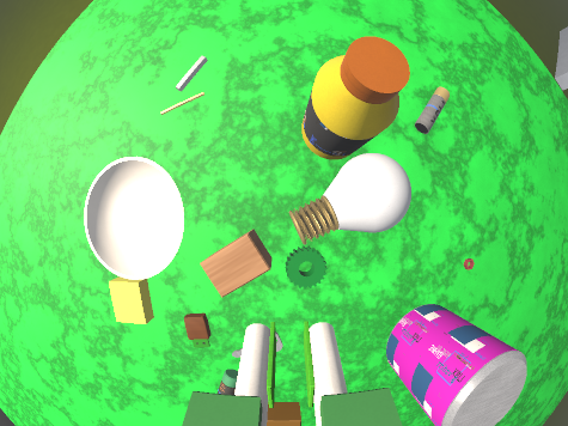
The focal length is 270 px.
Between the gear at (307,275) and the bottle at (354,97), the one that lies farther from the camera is the gear.
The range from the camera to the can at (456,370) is 11.7 centimeters.
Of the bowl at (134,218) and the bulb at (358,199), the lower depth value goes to the bulb.
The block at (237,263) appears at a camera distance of 16.3 centimeters.
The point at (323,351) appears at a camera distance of 9.0 centimeters.
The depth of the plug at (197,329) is 19.6 centimeters.
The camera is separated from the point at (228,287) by 16.3 centimeters.
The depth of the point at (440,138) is 20.7 centimeters.
